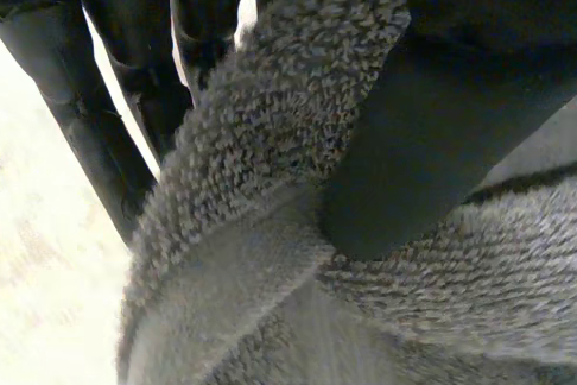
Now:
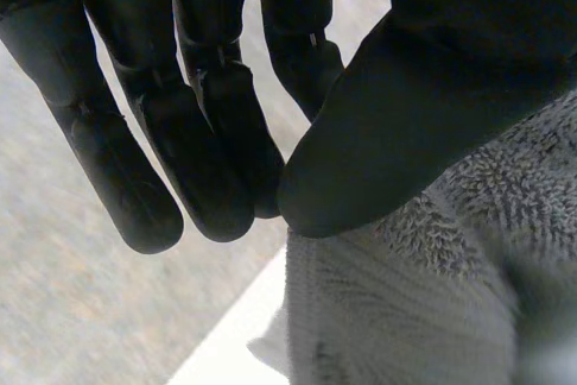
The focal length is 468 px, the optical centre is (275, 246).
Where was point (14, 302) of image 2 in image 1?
[2, 318]
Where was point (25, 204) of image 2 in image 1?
[34, 229]
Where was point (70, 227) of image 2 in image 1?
[72, 258]
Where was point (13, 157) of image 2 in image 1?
[34, 183]
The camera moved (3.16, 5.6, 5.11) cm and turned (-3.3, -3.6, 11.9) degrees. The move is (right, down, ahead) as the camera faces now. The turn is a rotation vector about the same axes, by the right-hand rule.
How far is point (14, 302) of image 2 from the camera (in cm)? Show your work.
In image 1: (2, 318)
Lens distortion: small
Without the rotation = (2, 318) rotated by (3.3, 3.6, -11.9) degrees = (59, 338)
Disparity in x = 59 - 14 = 45 px
Pixels from centre = 59 - 275 = -216 px
Depth = (focal length * move right - pixels from centre * move ahead) / disparity = (468 * 3.16 - (-216) * 5.11) / 45 = (1478.88 - (-1103.76)) / 45 = 2582.64 / 45 = 57.4 cm
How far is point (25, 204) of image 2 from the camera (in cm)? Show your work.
In image 1: (34, 229)
Lens distortion: small
Without the rotation = (34, 229) rotated by (3.3, 3.6, -11.9) degrees = (69, 249)
Disparity in y = 249 - 204 = 45 px
Pixels from centre = 249 - 246 = 3 px
Depth = (focal length * move down - pixels from centre * move ahead) / disparity = (468 * 5.6 - 3 * 5.11) / 45 = (2620.8 - 15.33) / 45 = 2605.47 / 45 = 57.9 cm
